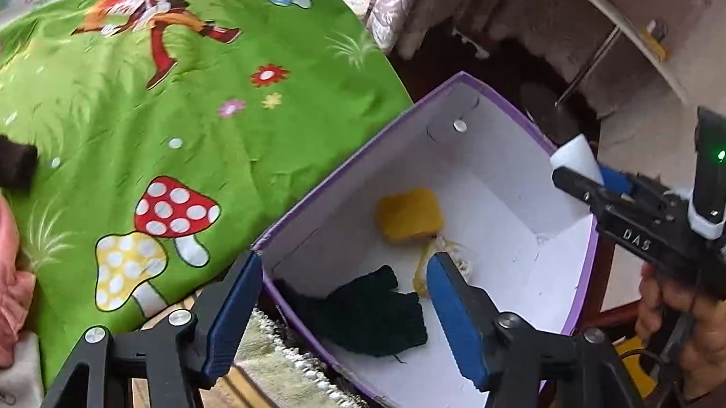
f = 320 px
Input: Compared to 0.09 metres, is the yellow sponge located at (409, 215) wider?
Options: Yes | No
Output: No
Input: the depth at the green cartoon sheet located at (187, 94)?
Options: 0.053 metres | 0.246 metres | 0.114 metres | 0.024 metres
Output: 0.246 metres
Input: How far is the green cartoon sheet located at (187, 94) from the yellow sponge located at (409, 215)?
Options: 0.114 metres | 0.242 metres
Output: 0.242 metres
